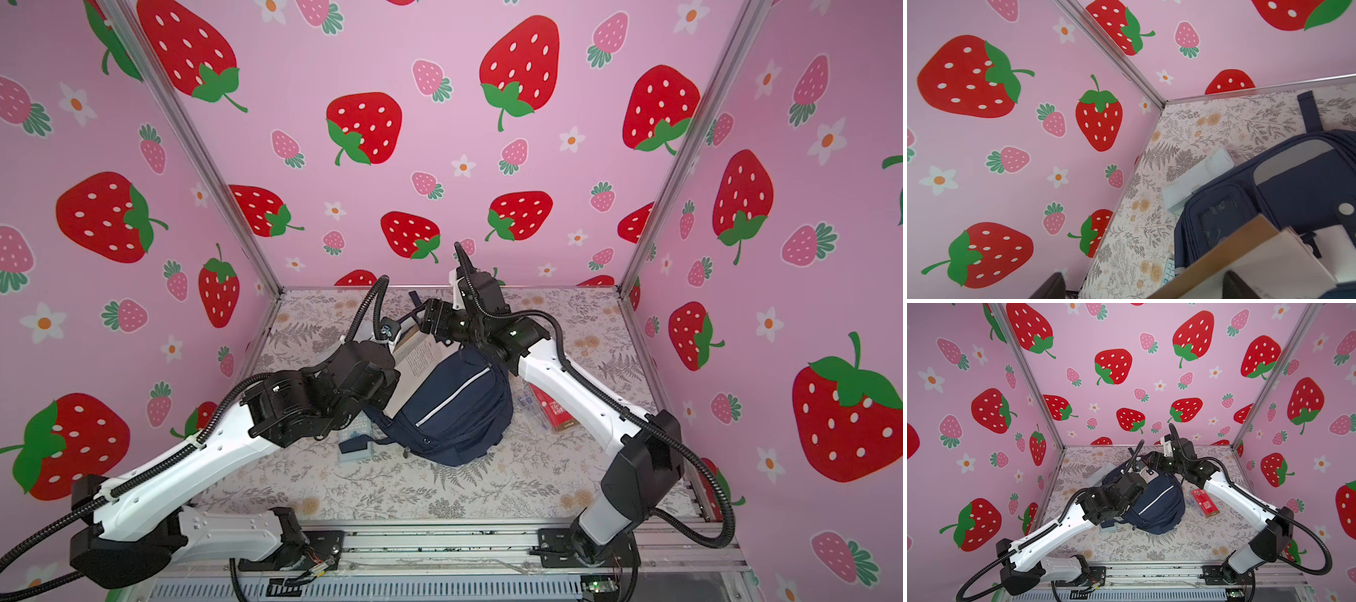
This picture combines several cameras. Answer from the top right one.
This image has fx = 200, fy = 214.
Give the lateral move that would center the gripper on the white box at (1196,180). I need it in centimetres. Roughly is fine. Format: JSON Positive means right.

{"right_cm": 13}

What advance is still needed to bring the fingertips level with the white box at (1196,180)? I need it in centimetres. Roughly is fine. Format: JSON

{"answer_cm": 36}

